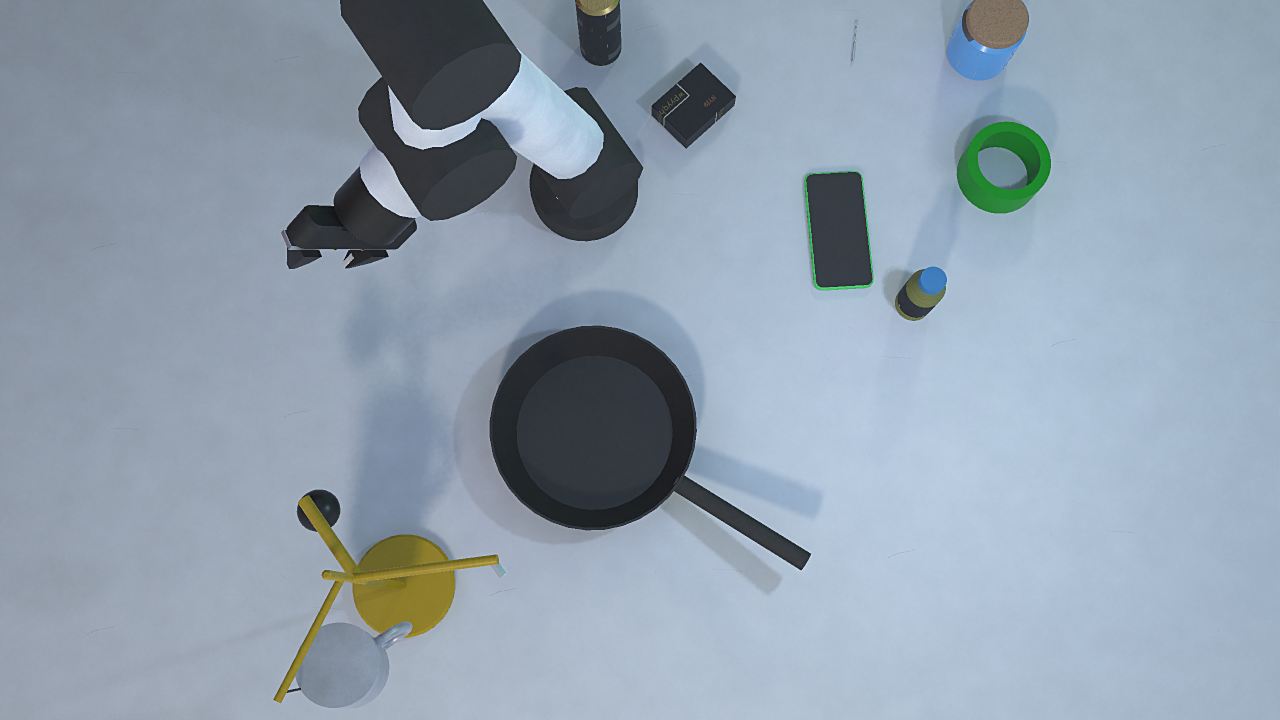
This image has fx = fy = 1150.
Find the real distance, not the image one, between the jar @ (987,37) and the spot at pixel (341,401). I need it in meters.
Answer: 0.89 m
Find the real distance, not the image one, between the phone @ (838,230) and the spot at pixel (90,34). I need it in meters.
Answer: 0.99 m
Find the real distance, not the image one, between the spot at pixel (643,371) and the box @ (693,105). I need it in meters.
Answer: 0.34 m
